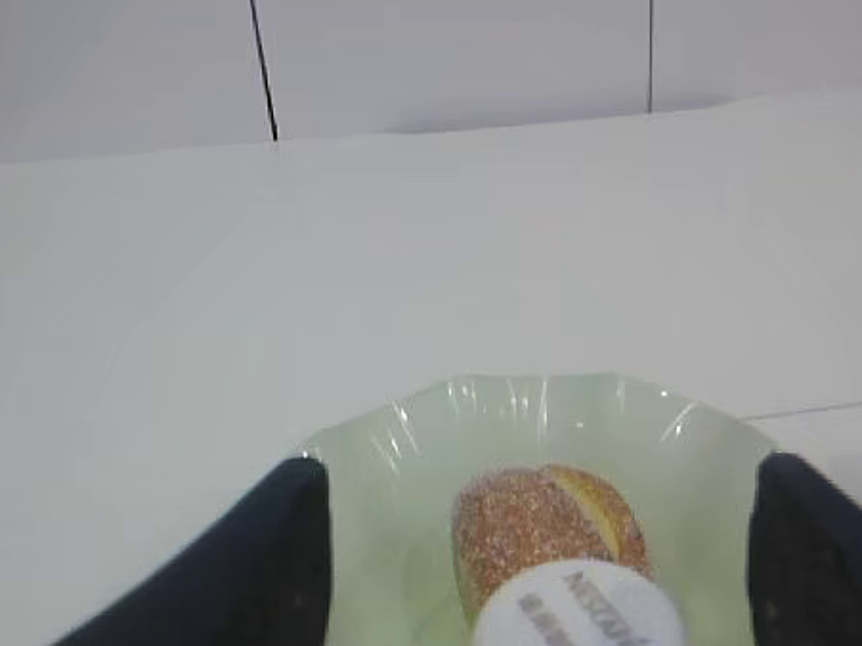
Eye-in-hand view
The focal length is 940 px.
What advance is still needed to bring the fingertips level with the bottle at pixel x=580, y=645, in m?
0.005 m.
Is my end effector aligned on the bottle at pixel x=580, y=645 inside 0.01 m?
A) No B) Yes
A)
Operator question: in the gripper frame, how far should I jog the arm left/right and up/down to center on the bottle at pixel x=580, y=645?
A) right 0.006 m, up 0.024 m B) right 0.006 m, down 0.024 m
B)
